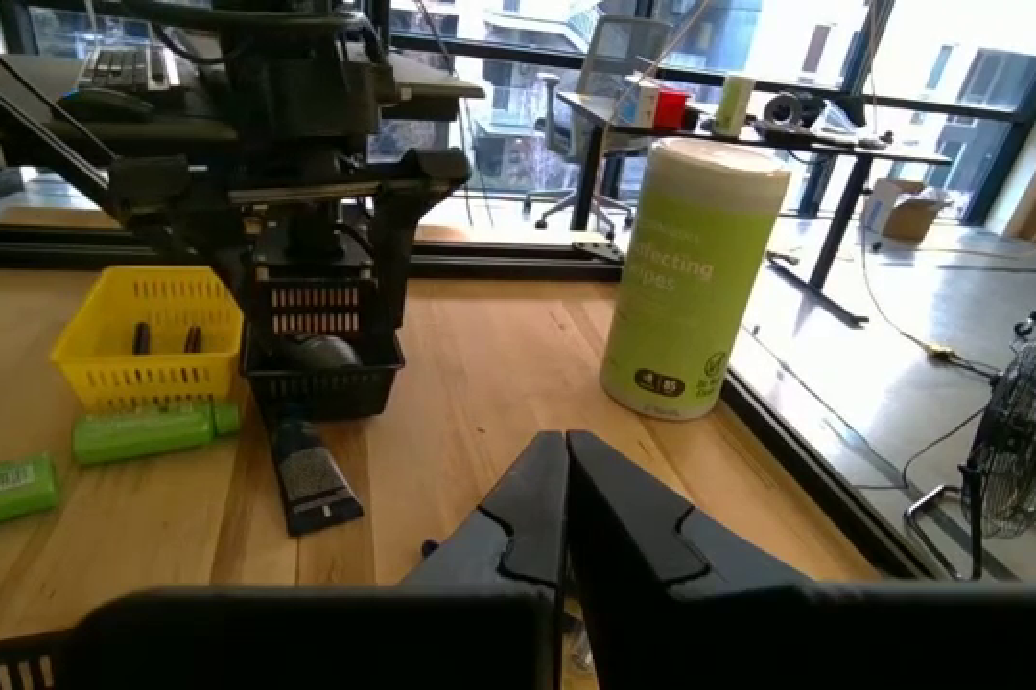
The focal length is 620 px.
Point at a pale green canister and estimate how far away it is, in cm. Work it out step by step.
Location: (716, 183)
Opposite edges: (626, 263), (749, 294)
Apparent span = √((749 - 626)² + (294 - 263)²) = 127 px
True span ≈ 9.6 cm
Depth = focal length · true span / apparent span = 620 · 9.6 / 127 = 46.9 cm
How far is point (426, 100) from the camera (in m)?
1.085
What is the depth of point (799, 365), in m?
2.470
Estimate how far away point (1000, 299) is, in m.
3.410
